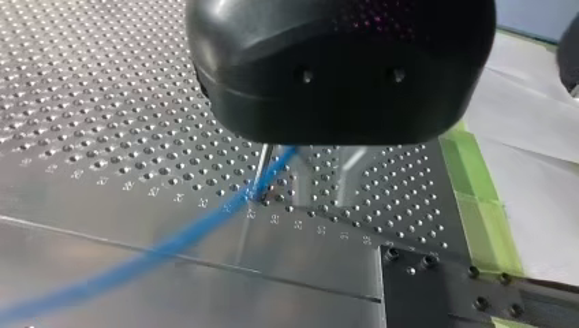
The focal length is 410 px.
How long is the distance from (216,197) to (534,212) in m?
0.326

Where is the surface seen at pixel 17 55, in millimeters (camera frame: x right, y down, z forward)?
(-278, -122, 417)

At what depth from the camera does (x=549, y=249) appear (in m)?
0.397

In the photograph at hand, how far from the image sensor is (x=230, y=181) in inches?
14.23

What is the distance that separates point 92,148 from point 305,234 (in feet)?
0.634

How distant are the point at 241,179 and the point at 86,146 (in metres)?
0.131

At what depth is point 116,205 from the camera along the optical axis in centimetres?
31.5

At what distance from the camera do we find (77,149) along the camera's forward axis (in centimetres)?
34.5

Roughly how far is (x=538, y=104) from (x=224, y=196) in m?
0.563

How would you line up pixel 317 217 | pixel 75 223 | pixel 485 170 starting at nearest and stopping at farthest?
pixel 75 223
pixel 317 217
pixel 485 170

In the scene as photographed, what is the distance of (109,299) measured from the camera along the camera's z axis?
0.263 meters

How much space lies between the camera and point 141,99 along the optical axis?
1.362 feet

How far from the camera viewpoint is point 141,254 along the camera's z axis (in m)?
0.290

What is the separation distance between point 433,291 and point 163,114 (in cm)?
29.1

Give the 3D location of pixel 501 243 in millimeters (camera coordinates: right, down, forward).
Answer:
(192, 62, 386)

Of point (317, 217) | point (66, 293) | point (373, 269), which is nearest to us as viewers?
point (66, 293)

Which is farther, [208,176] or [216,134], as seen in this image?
[216,134]

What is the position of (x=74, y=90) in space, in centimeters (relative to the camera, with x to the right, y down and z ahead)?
(-21.0, -8.2, 39.8)

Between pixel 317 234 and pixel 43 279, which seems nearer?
pixel 43 279

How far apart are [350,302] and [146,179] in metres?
0.188

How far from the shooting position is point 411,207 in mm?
392

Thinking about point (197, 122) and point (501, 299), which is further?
point (197, 122)

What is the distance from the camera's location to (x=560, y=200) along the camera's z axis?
459 millimetres
